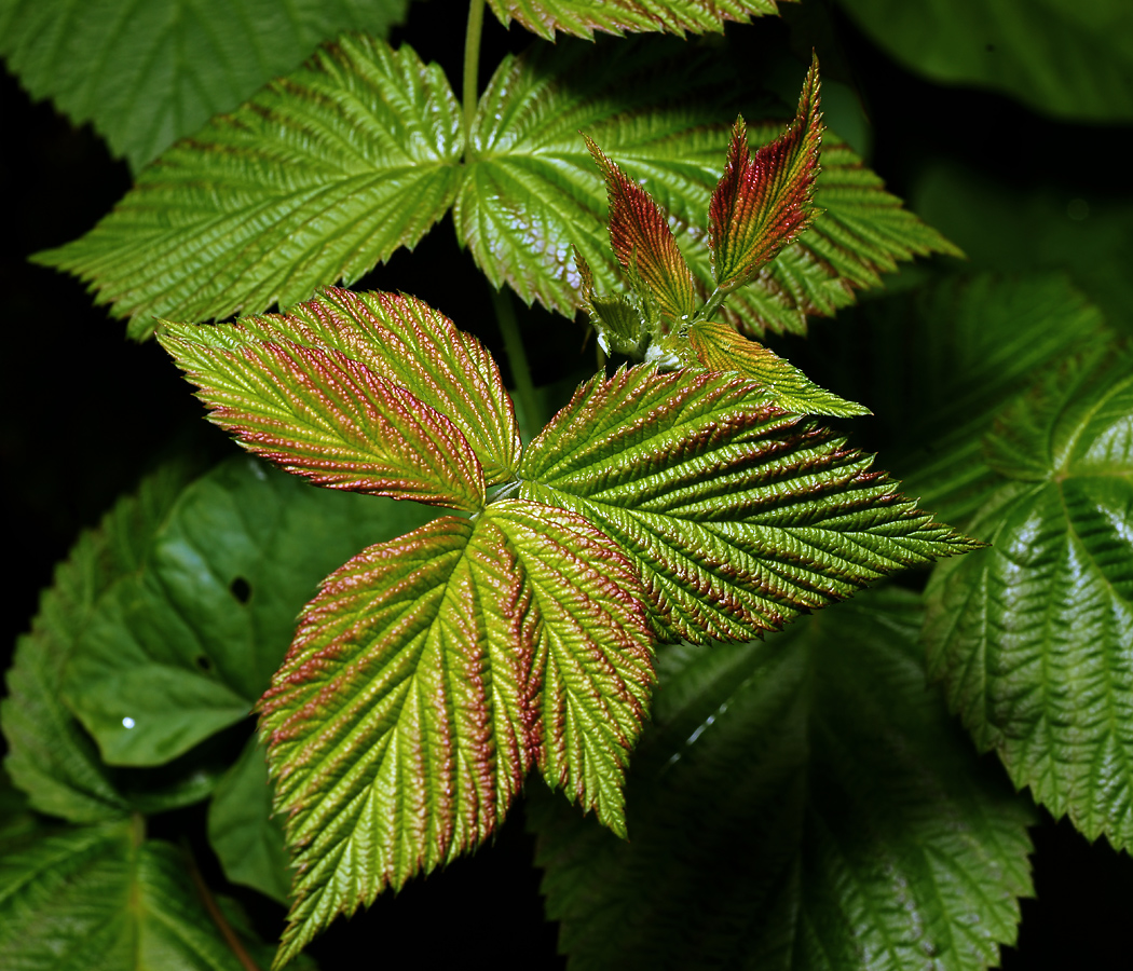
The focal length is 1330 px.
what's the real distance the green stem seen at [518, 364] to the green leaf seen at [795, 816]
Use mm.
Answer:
76 millimeters
